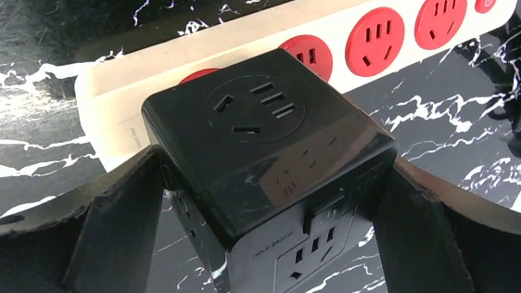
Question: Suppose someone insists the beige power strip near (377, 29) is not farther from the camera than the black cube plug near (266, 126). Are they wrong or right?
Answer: wrong

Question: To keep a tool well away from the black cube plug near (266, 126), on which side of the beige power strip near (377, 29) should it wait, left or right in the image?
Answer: right

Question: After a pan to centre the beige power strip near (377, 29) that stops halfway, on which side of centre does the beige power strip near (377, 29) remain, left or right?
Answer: right

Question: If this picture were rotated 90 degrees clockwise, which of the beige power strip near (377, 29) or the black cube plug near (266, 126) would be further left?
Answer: the black cube plug

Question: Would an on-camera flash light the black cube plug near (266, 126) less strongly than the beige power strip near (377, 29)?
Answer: no

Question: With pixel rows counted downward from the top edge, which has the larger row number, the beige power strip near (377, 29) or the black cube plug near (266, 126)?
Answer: the black cube plug

